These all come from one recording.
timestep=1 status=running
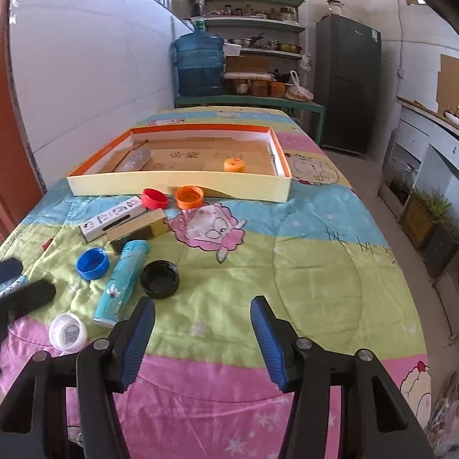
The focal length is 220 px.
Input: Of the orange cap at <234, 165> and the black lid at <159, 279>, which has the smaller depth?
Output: black lid
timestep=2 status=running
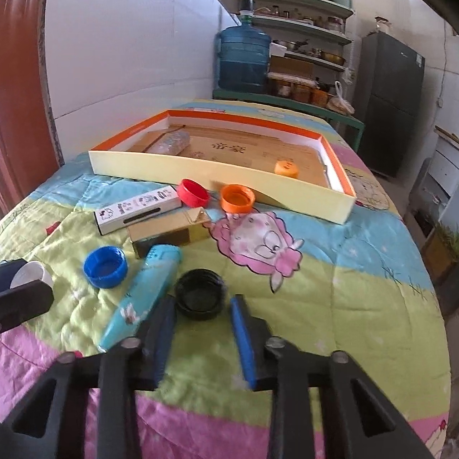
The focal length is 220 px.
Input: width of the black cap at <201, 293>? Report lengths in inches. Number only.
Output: 1.2
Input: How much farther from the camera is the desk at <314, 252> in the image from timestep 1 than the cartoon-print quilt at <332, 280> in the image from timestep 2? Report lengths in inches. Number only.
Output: 1.7
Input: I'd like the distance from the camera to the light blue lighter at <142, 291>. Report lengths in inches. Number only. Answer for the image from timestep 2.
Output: 4.9
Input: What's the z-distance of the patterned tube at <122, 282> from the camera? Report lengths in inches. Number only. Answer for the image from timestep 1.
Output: 6.3
